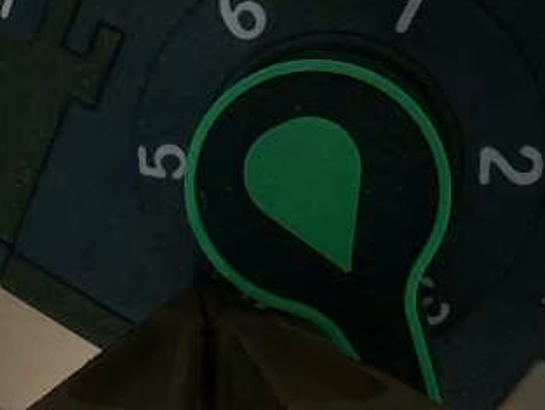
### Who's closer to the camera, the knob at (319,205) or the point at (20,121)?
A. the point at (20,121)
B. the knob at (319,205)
B

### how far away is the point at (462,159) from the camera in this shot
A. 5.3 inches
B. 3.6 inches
A

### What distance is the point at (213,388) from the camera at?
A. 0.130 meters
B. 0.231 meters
A

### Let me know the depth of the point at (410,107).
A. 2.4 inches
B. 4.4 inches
B

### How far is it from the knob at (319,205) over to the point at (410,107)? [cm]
2.0 centimeters.

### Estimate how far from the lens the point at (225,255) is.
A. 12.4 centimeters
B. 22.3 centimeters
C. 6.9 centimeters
A

